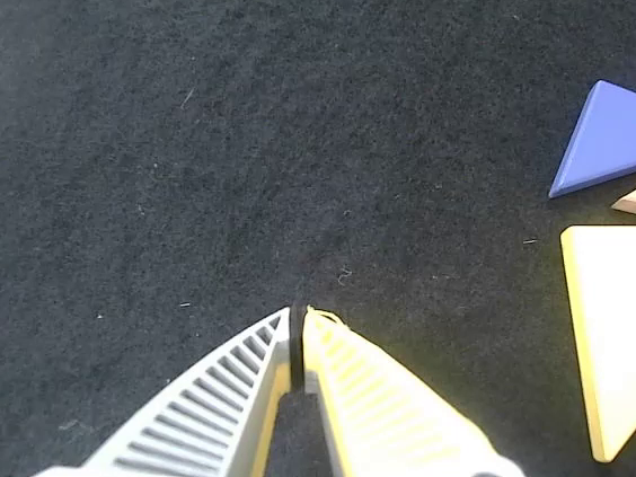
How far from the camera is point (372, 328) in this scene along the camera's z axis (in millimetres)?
155

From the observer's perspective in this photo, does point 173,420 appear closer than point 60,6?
Yes

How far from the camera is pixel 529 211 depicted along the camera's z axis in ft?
0.546

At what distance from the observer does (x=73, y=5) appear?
19.7 centimetres

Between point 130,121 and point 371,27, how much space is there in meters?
0.094

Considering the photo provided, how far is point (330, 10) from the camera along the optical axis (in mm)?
195

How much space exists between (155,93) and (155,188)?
0.123ft

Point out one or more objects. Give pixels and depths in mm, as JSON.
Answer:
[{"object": "yellow triangle", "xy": [627, 326], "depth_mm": 143}, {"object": "purple triangle", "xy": [627, 133], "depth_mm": 166}, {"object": "black cloth", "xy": [200, 144], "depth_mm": 176}]

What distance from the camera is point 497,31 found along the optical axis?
19.1cm

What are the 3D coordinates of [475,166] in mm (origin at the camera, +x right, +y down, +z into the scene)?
(53, -24, 172)

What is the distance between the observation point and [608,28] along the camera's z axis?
0.624 ft

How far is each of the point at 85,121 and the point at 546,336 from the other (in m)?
0.167

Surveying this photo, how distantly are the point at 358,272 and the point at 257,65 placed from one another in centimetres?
8.5

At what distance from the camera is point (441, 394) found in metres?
0.148

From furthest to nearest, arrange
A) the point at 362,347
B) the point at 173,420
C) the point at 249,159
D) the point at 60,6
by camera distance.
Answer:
the point at 60,6 > the point at 249,159 > the point at 362,347 > the point at 173,420

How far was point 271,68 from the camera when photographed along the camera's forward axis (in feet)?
0.612

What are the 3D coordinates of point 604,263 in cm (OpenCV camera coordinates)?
(8.4, 0.7, 14.9)

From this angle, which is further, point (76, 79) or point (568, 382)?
point (76, 79)
